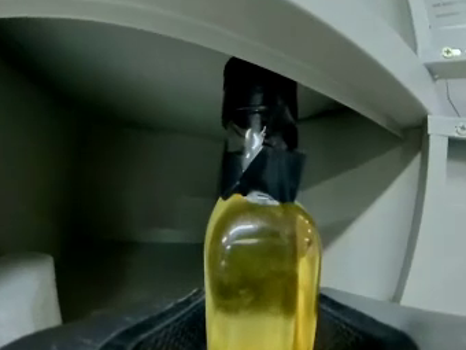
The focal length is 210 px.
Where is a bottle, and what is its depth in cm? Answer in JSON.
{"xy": [263, 250], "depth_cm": 6.8}
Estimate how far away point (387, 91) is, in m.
0.079
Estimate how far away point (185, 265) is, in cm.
34.0
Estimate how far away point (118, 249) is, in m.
0.348
